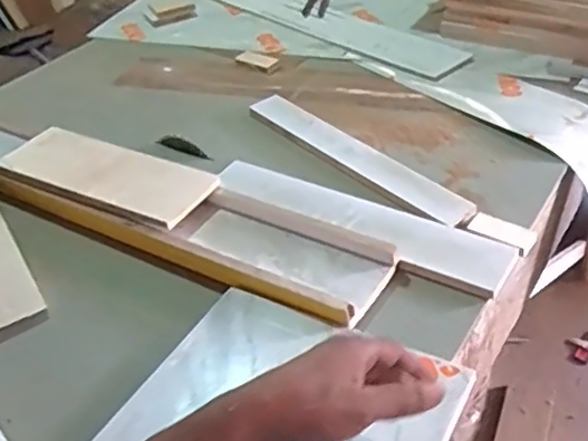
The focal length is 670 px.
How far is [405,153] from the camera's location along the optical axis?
4.277 feet

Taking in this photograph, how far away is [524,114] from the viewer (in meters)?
1.336

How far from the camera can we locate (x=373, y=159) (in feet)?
4.196

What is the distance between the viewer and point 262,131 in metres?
1.455

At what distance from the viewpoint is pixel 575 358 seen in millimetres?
1879

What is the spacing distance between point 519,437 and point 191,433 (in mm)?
1494

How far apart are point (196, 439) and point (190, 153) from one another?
1.063 metres

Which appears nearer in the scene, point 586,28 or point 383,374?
point 383,374

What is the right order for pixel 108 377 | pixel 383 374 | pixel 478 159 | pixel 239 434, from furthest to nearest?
1. pixel 478 159
2. pixel 108 377
3. pixel 383 374
4. pixel 239 434

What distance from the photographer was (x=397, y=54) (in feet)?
5.467

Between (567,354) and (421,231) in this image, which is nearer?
(421,231)

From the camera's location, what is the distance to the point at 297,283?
1.026 metres

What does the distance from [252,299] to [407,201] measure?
1.110ft

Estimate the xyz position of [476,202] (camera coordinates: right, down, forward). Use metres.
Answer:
(0.324, -0.033, 1.155)

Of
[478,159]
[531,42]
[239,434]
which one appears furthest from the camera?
[531,42]

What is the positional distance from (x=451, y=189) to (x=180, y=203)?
47.0 centimetres

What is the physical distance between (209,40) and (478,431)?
126.5cm

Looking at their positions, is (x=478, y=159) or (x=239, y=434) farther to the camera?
(x=478, y=159)

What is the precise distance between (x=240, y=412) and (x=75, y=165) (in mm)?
981

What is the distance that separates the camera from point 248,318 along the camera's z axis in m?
0.985

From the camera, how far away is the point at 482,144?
4.197ft

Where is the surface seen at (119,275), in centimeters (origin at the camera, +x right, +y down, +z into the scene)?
(-30.1, 9.6, 127.5)

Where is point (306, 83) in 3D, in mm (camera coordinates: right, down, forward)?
(35, -324, 1595)
